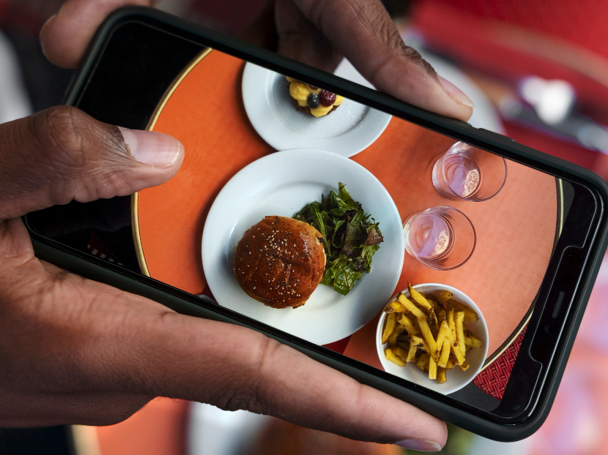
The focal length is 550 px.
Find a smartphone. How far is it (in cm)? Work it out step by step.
Location: (350, 188)
Opposite edges: (69, 100), (579, 320)
Apparent size = sqrt((579 - 69)^2 + (320 - 100)^2) = 555 px
Real size: about 14.9 cm
Distance = focal length * real size / apparent size = 550 * 14.9 / 555 = 14.8 cm
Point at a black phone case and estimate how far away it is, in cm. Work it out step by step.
Location: (312, 350)
Opposite edges: (66, 104), (576, 332)
Apparent size = sqrt((576 - 66)^2 + (332 - 104)^2) = 559 px
Real size: about 14.8 cm
Distance = focal length * real size / apparent size = 550 * 14.8 / 559 = 14.6 cm
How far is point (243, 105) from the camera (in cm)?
15.4
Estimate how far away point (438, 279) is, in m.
0.147
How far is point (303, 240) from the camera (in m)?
0.146
